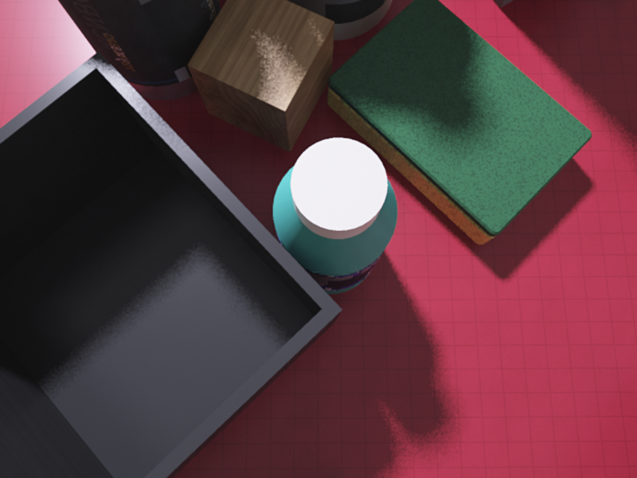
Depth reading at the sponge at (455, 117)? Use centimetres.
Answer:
25.6 cm
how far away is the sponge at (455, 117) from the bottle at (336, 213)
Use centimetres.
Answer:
12.0 cm
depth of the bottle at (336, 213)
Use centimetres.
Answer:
16.6 cm
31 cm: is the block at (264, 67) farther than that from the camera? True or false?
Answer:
false
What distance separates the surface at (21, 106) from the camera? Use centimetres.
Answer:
28.5 cm
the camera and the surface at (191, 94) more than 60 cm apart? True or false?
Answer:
false
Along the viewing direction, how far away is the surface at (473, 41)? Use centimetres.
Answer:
26.5 cm
